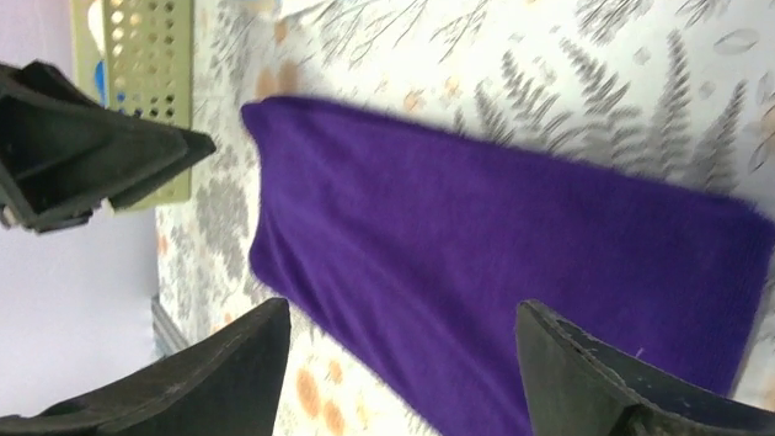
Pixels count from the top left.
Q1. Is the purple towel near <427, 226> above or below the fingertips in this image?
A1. Above

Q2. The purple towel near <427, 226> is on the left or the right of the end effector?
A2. Right

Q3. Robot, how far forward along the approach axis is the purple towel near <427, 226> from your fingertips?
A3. 9.7 cm

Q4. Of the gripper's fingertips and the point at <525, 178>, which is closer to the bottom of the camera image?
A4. The gripper's fingertips

